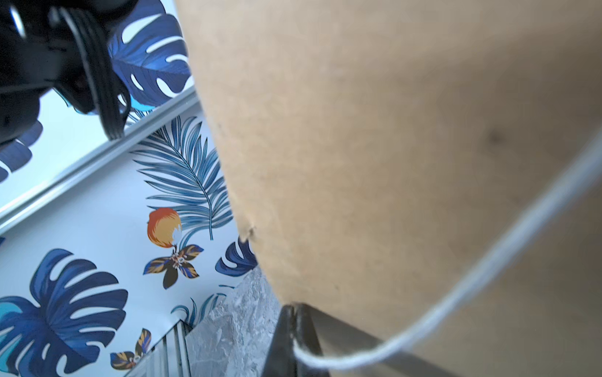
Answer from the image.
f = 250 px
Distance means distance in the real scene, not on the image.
dist the point at (45, 277) to the point at (144, 161): 0.257 m
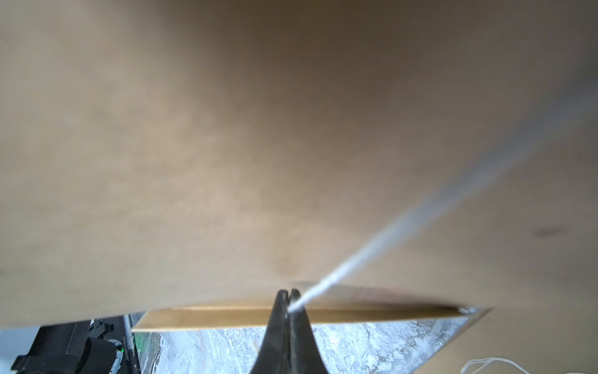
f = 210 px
dist the point at (384, 362) to the point at (498, 350): 0.135 m
